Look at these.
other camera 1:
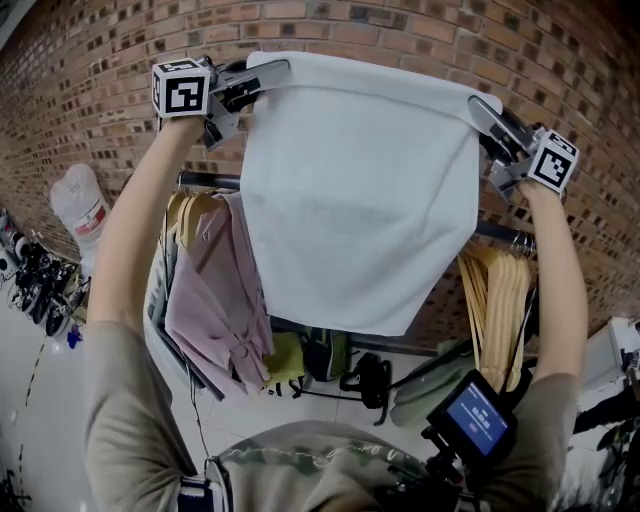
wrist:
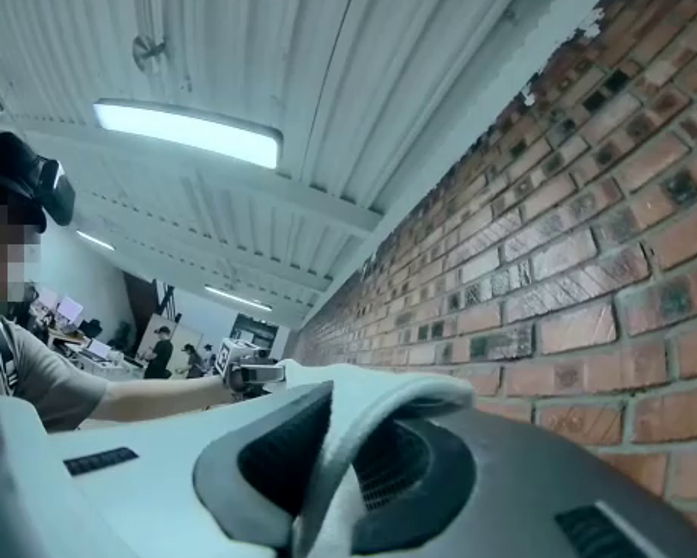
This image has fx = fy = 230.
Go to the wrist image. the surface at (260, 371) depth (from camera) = 0.35 metres
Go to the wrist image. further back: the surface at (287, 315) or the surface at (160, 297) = the surface at (160, 297)
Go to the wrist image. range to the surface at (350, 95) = 0.92 metres
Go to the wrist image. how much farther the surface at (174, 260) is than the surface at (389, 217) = 2.33 metres
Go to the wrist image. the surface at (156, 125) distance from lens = 0.75 metres
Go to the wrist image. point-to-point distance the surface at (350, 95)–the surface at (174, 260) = 4.18 metres
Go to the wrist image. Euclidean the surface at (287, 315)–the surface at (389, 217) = 3.34 metres
